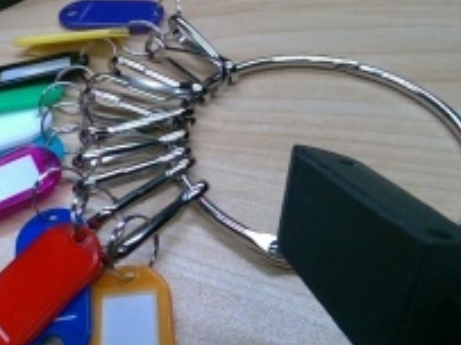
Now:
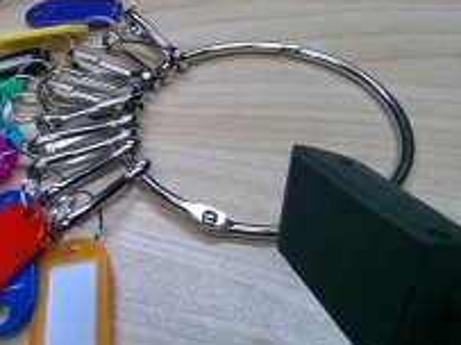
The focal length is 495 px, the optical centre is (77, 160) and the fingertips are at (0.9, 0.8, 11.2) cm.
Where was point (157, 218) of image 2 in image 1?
[215, 245]
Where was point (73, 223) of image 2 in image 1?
[130, 250]
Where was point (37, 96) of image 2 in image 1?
[80, 105]
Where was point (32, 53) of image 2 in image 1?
[70, 57]
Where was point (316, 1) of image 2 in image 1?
[370, 13]
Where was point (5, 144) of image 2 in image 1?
[48, 156]
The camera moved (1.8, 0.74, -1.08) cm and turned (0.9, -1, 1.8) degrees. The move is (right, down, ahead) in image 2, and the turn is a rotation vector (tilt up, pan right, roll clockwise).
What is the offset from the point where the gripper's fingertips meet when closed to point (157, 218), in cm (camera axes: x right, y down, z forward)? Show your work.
Match in image 1: (215, 245)
Lens distortion: small
With the camera's turn undone = (215, 245) rotated by (-0.9, 1, -1.8) degrees = (228, 249)
Parallax in x = 228 − 157 = 71 px
Pixels from centre = 228 − 77 = 151 px
Depth = (focal length × move right − pixels from centre × move ahead) ÷ parallax = (495 × 1.8 − 151 × (-1.08)) ÷ 71 = (891 − (-163.08)) ÷ 71 = 1054.08 ÷ 71 = 14.8 cm
Right of the camera = (x − centre x) × depth ÷ focal length = (157 − 77) × 14.8 ÷ 495 = 2.4 cm
Down from the camera = (y − centre y) × depth ÷ focal length = (218 − 160) × 14.8 ÷ 495 = 1.7 cm
From the fingertips = (right, down, depth) − fingertips = (2.4, 1.7, 14.8) − (0.9, 0.8, 11.2) = (1.5, 0.9, 3.6) cm
Between the fingers? no
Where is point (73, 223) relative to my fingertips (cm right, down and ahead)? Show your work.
Match in image 1: (130, 250)
Lens distortion: small
With the camera's turn undone = (130, 250) rotated by (-0.9, 1, -1.8) degrees = (142, 256)
Parallax in x = 142 − 73 = 69 px
Pixels from centre = 142 − 77 = 65 px
Depth = (focal length × move right − pixels from centre × move ahead) ÷ parallax = (495 × 1.8 − 65 × (-1.08)) ÷ 69 = (891 − (-70.2)) ÷ 69 = 961.2 ÷ 69 = 13.9 cm
Right of the camera = (x − centre x) × depth ÷ focal length = (73 − 77) × 13.9 ÷ 495 = -0.1 cm
Down from the camera = (y − centre y) × depth ÷ focal length = (223 − 160) × 13.9 ÷ 495 = 1.8 cm
From the fingertips = (right, down, depth) − fingertips = (-0.1, 1.8, 13.9) − (0.9, 0.8, 11.2) = (-1.0, 1.0, 2.7) cm
Between the fingers? no
